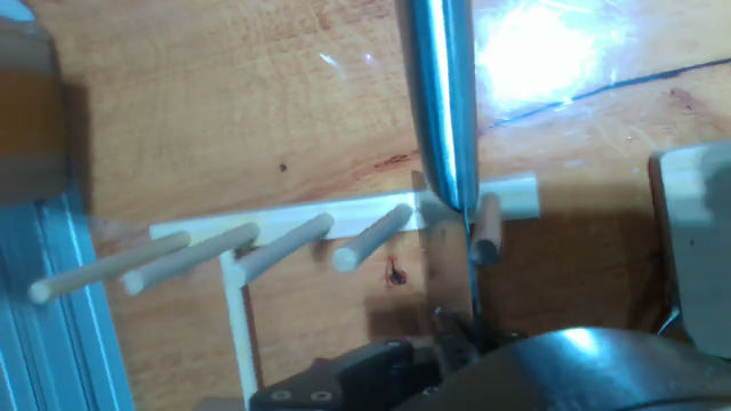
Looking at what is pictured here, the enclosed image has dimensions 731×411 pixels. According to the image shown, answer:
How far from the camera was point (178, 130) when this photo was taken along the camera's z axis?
0.32 m

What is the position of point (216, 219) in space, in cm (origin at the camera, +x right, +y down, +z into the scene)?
(-9.7, 0.8, 32.2)

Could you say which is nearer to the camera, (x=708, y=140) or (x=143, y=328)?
(x=708, y=140)

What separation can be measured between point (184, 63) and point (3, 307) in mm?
220

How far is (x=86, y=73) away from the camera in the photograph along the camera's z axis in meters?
0.33

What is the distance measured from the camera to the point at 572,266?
0.29m

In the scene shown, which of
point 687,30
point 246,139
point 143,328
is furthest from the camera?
point 143,328

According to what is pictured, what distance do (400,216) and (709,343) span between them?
175 millimetres

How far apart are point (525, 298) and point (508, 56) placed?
0.14 metres

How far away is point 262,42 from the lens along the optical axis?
1.004 feet

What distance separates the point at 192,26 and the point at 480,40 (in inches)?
6.74

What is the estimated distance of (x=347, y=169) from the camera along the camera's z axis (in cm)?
30.6

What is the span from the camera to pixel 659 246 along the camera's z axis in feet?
0.92

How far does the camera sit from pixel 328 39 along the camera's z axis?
0.978 feet

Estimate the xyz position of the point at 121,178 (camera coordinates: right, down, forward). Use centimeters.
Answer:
(-16.2, -1.9, 33.5)

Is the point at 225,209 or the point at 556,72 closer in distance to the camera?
the point at 556,72

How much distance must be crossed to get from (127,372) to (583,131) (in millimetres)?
328

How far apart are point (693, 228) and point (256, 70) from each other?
0.25 m

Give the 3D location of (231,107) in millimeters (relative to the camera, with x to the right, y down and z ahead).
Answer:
(-86, -61, 315)

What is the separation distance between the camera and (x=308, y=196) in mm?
313

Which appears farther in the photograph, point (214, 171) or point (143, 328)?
point (143, 328)

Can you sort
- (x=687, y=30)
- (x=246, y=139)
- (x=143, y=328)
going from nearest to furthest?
(x=687, y=30), (x=246, y=139), (x=143, y=328)

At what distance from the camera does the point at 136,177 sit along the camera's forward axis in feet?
1.09
